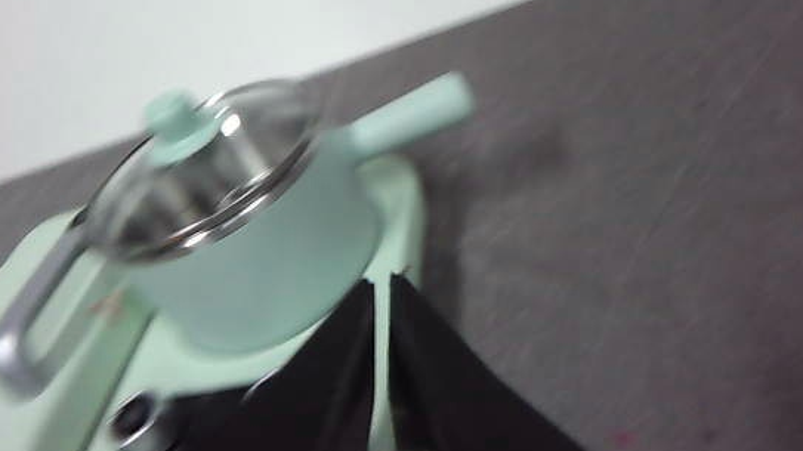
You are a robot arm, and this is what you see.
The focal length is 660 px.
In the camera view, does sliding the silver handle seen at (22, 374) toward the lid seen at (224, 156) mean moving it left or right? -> right
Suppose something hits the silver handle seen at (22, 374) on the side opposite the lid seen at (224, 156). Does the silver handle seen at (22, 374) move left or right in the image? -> right
